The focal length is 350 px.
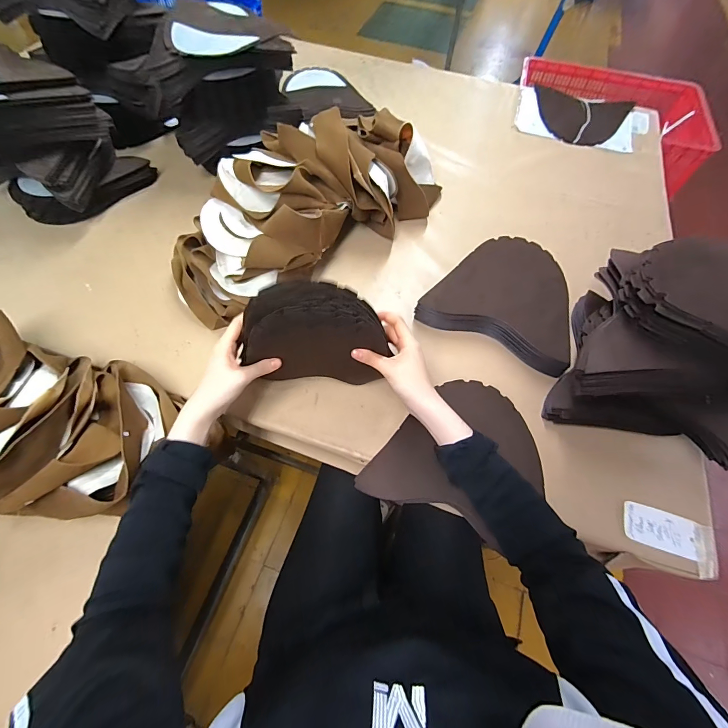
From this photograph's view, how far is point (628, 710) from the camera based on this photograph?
24.0cm

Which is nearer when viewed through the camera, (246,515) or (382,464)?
(382,464)

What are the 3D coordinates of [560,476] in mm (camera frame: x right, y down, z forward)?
(281, 161, 497)

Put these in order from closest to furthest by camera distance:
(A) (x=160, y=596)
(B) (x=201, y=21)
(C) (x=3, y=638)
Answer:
(A) (x=160, y=596)
(C) (x=3, y=638)
(B) (x=201, y=21)

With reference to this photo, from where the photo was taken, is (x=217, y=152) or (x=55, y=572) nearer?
(x=55, y=572)

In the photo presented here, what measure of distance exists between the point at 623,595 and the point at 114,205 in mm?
991

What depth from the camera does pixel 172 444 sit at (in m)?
0.392

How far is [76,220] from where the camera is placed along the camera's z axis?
0.670m

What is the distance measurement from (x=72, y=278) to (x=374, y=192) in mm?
561

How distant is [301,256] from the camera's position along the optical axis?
56.8cm

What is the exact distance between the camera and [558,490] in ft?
1.609

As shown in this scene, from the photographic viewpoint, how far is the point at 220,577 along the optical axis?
1.001m

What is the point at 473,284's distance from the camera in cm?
59.2

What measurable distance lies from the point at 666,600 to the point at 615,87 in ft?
5.469

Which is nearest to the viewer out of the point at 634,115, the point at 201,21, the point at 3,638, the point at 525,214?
the point at 3,638

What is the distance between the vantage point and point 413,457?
0.487 meters

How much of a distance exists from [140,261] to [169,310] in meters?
0.132

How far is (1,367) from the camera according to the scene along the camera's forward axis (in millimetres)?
474

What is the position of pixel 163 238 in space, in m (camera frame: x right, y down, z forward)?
(-0.394, -0.246, 0.680)

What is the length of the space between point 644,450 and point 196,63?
937mm

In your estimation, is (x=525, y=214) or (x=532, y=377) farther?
(x=525, y=214)

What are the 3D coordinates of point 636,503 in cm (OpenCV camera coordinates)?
(37.7, 19.4, 48.0)

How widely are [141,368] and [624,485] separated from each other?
737mm
